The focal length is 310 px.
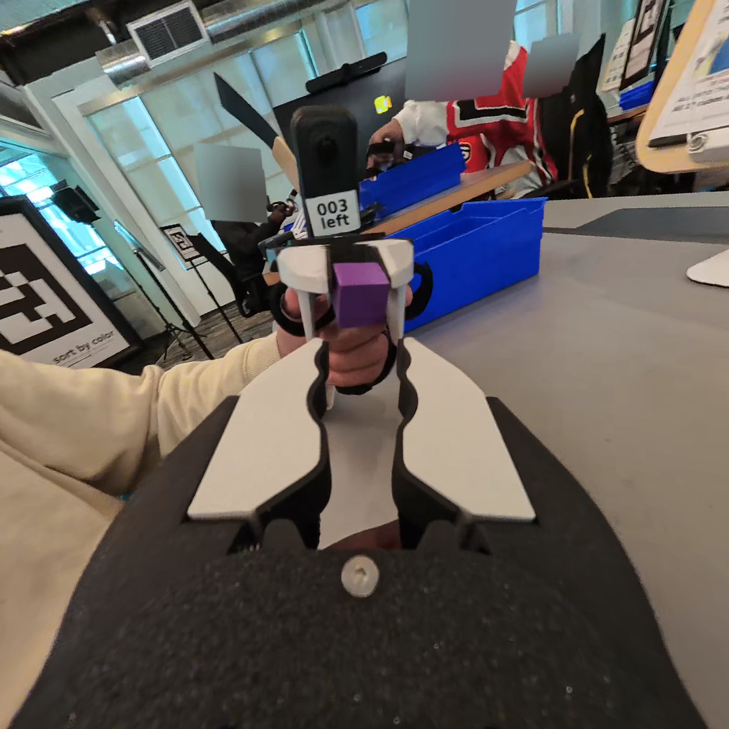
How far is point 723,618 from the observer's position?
13.0 cm

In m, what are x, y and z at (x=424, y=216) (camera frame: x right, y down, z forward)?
(0.154, -0.376, 0.780)

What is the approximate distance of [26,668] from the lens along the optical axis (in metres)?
0.21

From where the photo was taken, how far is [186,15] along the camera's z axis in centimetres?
302.3

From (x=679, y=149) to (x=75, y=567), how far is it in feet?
2.14

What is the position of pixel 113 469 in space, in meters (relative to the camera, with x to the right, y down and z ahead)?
(-0.290, 0.122, 0.353)

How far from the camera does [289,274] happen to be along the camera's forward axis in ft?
0.47

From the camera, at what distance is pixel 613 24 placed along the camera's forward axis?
435.4 centimetres

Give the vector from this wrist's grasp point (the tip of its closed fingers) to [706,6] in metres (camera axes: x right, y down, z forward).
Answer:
(0.295, -0.299, 0.120)

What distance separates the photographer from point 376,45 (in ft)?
13.17

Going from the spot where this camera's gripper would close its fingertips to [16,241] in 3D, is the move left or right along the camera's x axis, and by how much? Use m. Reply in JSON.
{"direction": "left", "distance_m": 0.569}

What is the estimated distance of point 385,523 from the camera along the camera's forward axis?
21.7cm

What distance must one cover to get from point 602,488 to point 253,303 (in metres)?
2.37

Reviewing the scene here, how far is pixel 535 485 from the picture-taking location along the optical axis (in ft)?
0.22

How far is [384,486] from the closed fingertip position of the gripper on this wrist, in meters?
0.15

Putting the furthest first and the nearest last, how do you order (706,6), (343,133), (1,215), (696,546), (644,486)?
(1,215), (706,6), (343,133), (644,486), (696,546)

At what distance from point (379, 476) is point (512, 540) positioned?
0.21 meters

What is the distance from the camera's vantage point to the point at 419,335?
43.1cm

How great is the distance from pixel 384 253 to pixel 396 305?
3.6 cm

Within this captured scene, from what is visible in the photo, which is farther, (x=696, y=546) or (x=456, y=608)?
(x=696, y=546)

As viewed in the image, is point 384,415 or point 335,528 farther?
point 384,415

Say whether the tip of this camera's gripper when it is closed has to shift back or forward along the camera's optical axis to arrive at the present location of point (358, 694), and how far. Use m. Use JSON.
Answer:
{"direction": "back", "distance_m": 0.105}

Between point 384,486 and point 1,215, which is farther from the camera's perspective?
point 1,215

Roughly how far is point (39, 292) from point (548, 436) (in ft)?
2.52

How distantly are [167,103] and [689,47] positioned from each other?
5.46 metres

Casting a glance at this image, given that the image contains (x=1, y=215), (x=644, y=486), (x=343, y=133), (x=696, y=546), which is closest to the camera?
(x=696, y=546)

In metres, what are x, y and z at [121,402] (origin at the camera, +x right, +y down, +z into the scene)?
(-0.288, 0.045, 0.363)
